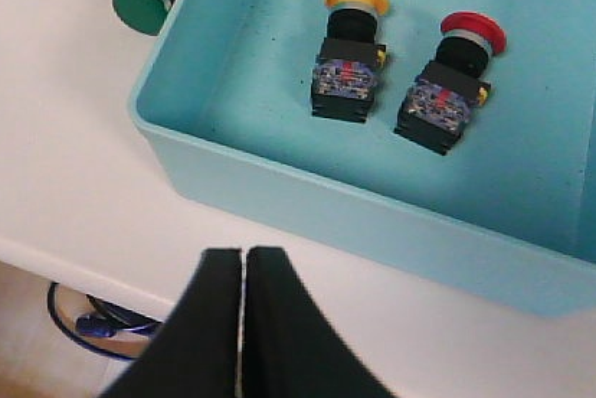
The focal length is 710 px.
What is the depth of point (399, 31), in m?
0.445
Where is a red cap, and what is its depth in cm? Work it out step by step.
Location: (474, 22)
Opposite edges: (447, 16), (505, 41)
Size in the image = sqrt((505 - 447)**2 + (41 - 16)**2) = 63 px
Actual size ~ 3.5 cm
Depth = focal length * actual size / size in the image = 710 * 3.5 / 63 = 39.4 cm
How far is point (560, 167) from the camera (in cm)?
40.3
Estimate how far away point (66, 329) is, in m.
1.108
